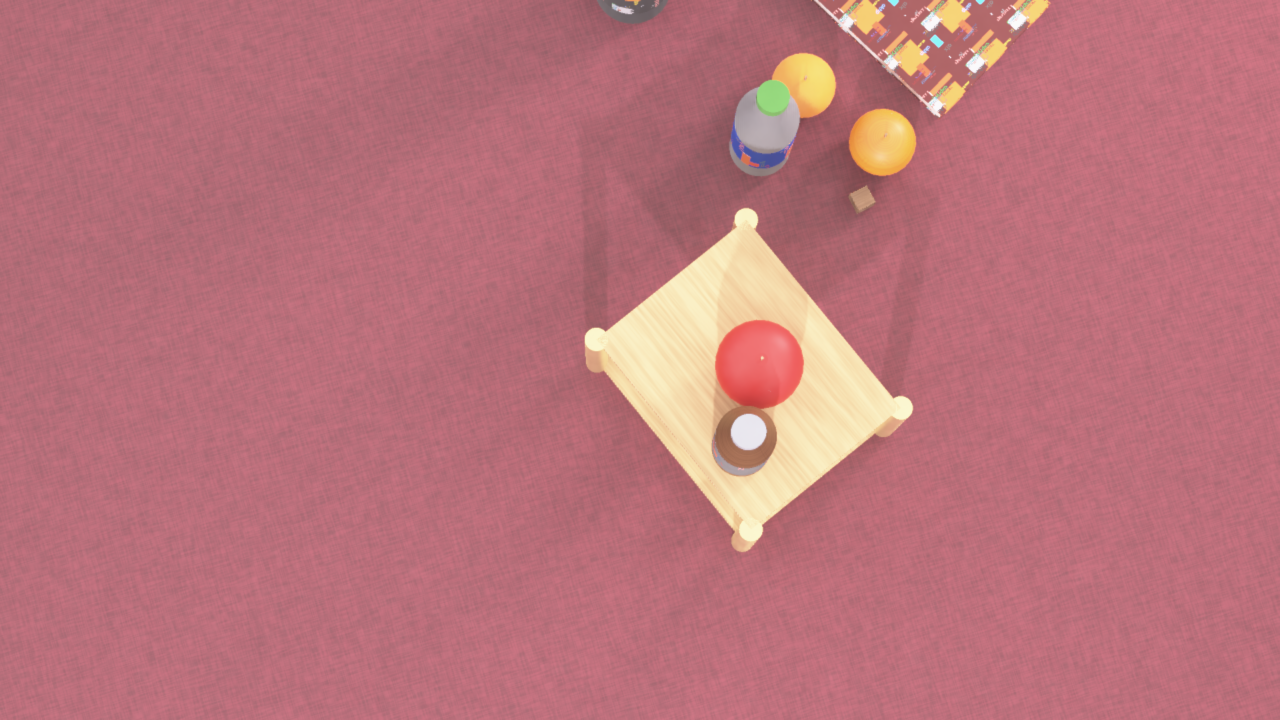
Seen from the camera, the block at pixel (x=861, y=199) lies at a depth of 9.3 ft.
Seen from the camera, the bottle at pixel (x=744, y=441) lies at a depth of 8.2 ft.
Seen from the camera, point (x=262, y=542) lies at a depth of 9.2 ft.
Seen from the camera, point (x=923, y=123) lies at a depth of 9.4 ft.
Seen from the camera, point (x=972, y=81) lies at a depth of 9.3 ft.
Seen from the camera, point (x=1005, y=546) lies at a depth of 9.2 ft.
The estimated depth of point (x=770, y=679) from the camera is 9.2 ft.
The photo places point (x=866, y=394) at a depth of 8.7 ft.
